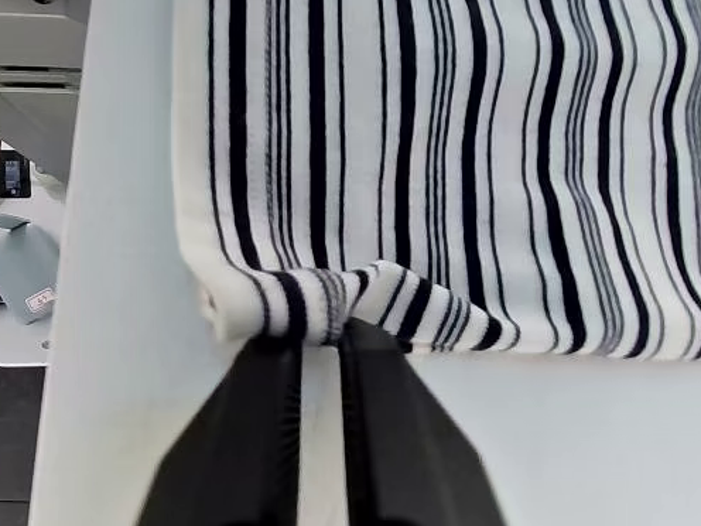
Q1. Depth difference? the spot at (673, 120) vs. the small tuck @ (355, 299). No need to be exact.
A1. 5 cm

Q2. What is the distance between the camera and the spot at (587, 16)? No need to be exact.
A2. 14 cm

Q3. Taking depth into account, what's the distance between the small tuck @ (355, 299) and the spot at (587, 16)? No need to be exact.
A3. 12 cm

